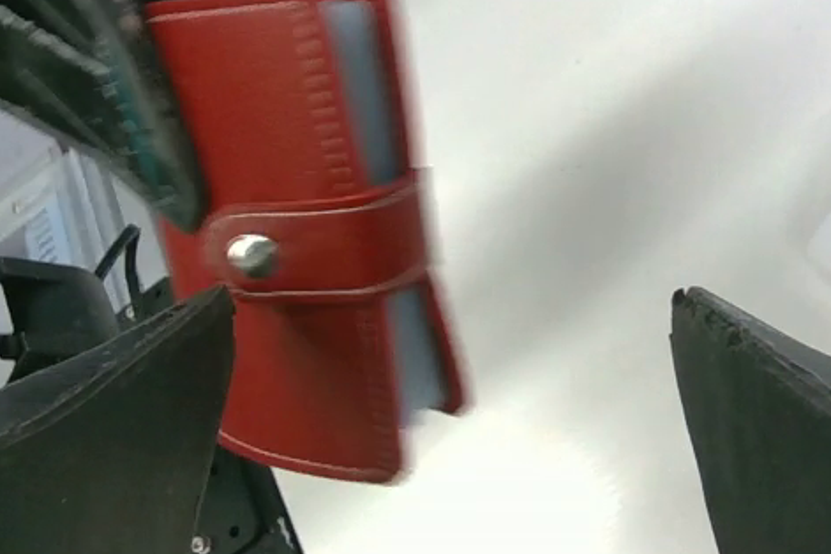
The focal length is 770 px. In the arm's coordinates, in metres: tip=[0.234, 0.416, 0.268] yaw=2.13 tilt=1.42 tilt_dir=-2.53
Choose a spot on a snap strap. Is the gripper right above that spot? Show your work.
Snap strap: pixel (321, 253)
Spot straight below the gripper: (655, 502)
Offset right in the picture: about -0.020 m
Offset up in the picture: about 0.007 m
Picture right, in the arm's axes = (cos(yaw), sin(yaw)) = (cos(2.13), sin(2.13)) = (-0.531, 0.848)
Picture up, in the arm's axes = (-sin(yaw), cos(yaw)) = (-0.848, -0.531)
Move = offset right * picture right + offset up * picture up = -0.020 * (-0.531, 0.848) + 0.007 * (-0.848, -0.531) = (0.005, -0.021) m
Goal = tip + move = (0.234, 0.416) + (0.005, -0.021) = (0.239, 0.395) m
Distance to move = sqrt(0.005^2 + (-0.021)^2) = 0.022 m
Lined up (within 0.02 m)? 0.022 >= 0.02, so no
